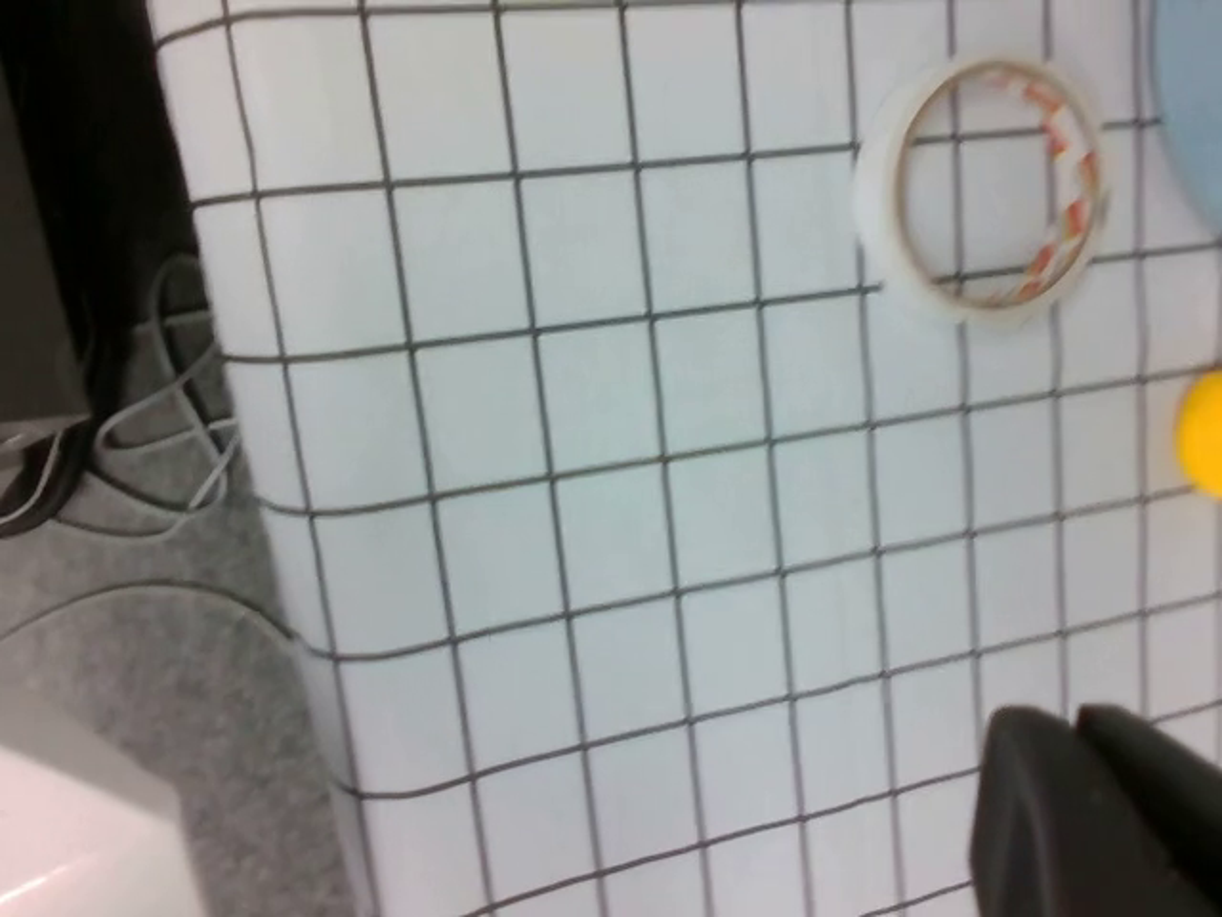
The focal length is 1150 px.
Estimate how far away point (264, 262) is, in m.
0.347
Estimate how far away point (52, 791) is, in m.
0.282
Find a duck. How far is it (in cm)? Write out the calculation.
Location: (1203, 428)
Opposite edges: (1198, 379), (1198, 490)
Apparent size = 490 - 379 = 111 px
Real size: about 4.4 cm
Depth = focal length * real size / apparent size = 1150 * 4.4 / 111 = 45.6 cm
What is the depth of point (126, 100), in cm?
113.4
